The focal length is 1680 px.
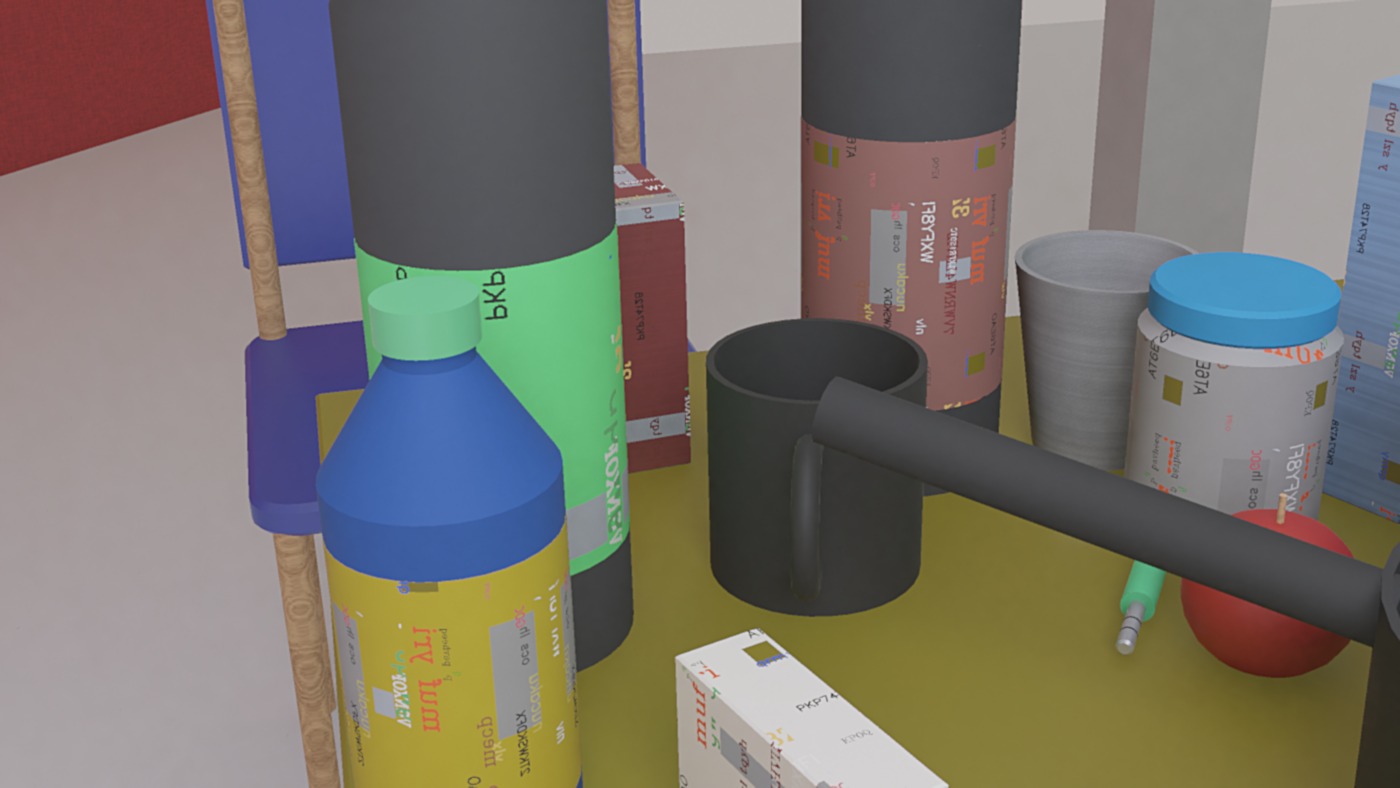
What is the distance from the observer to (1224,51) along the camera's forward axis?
2275mm

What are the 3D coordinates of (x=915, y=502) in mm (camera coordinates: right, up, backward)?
(81, -41, -633)

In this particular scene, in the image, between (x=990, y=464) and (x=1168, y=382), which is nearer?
(x=990, y=464)

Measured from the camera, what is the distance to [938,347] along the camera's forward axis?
2.257ft

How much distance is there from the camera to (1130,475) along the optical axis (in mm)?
682

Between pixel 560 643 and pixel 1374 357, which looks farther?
pixel 1374 357

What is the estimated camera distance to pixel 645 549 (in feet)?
2.227

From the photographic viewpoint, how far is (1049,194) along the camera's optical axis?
3629 mm

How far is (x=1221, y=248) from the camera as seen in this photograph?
2.397 meters

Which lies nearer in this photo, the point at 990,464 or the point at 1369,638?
the point at 1369,638

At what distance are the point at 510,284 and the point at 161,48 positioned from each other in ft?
13.320

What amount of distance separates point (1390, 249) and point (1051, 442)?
163 mm

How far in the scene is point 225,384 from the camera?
278.2 cm

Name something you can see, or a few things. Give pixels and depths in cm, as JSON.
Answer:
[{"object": "jar", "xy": [1235, 382], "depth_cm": 62.9}, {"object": "plug", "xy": [1138, 603], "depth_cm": 61.4}]

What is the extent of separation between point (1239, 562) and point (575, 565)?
224 mm

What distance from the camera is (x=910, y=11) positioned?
2.072ft

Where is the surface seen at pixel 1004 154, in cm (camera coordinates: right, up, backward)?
(12.2, 9.6, -67.3)

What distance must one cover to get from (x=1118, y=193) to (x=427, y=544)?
2.076 meters
